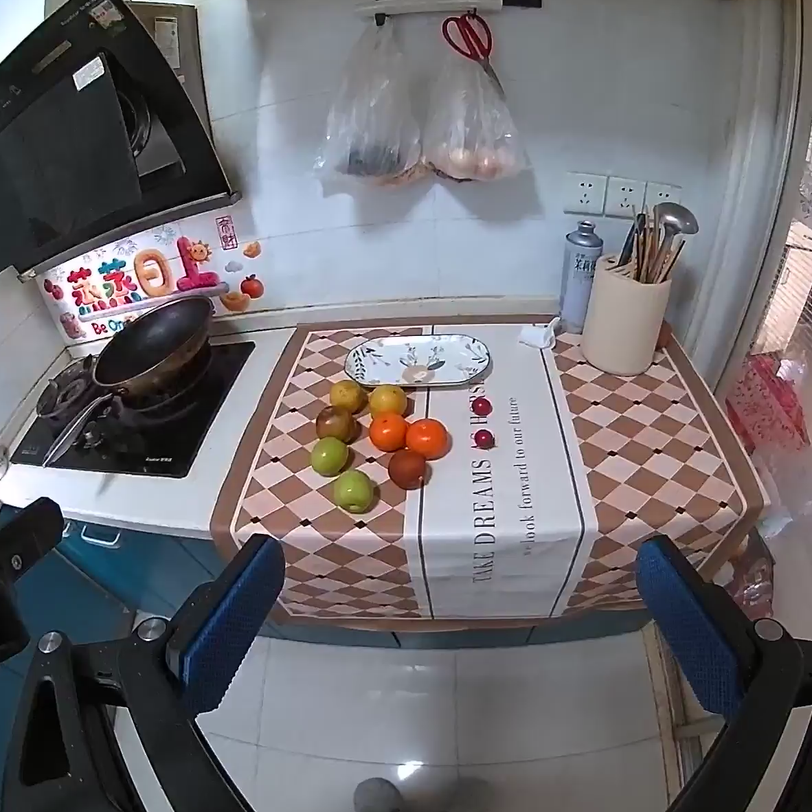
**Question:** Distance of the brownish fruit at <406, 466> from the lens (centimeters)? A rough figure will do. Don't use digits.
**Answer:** Fifty-nine centimetres.

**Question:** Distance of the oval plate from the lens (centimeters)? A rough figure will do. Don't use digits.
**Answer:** Eighty-three centimetres.

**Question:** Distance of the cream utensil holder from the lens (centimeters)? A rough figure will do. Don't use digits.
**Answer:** Seventy-two centimetres.

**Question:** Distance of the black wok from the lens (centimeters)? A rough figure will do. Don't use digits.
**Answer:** Seventy-seven centimetres.

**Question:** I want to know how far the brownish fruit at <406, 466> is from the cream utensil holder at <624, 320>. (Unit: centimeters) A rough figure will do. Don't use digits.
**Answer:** Forty-six centimetres.

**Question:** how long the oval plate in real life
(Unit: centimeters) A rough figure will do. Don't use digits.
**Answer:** Twenty-eight centimetres.

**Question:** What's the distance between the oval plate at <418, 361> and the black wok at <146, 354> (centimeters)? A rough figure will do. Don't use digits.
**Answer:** Sixty-four centimetres.

